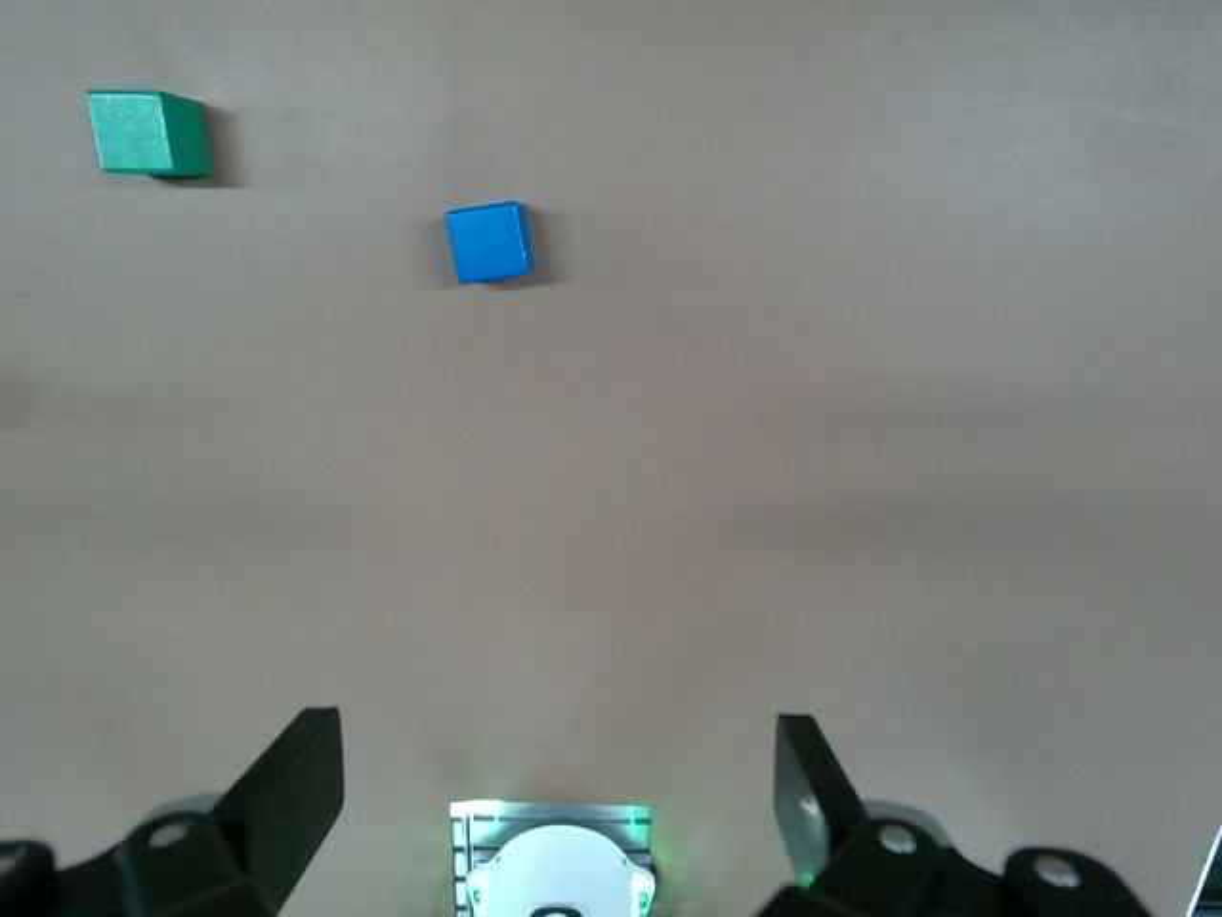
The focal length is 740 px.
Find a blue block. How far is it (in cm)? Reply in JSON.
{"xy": [489, 234], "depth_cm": 50.7}
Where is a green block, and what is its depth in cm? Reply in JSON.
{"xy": [146, 128], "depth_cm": 47.5}
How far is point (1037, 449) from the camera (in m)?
0.61
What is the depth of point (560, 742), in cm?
68.3
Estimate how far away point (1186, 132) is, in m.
0.53
